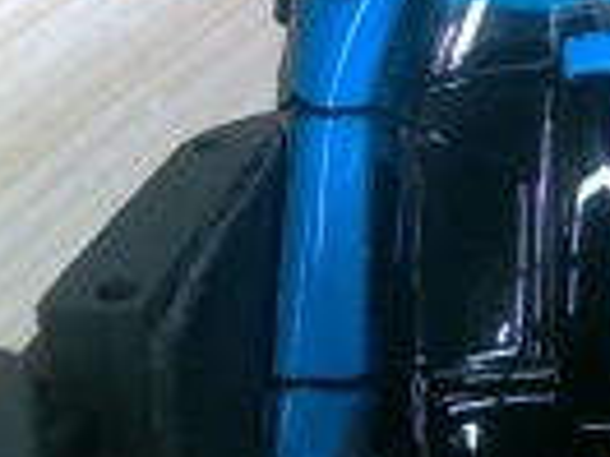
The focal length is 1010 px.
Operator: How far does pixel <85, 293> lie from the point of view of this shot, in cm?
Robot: Approx. 7.1 cm.
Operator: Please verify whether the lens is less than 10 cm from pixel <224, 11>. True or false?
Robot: False.
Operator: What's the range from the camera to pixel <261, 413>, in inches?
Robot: Approx. 3.4 in.
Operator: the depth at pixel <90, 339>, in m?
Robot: Approx. 0.070 m.
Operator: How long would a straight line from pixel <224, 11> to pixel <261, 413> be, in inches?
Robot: Approx. 6.3 in.
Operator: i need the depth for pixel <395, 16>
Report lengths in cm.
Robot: Approx. 8.7 cm.
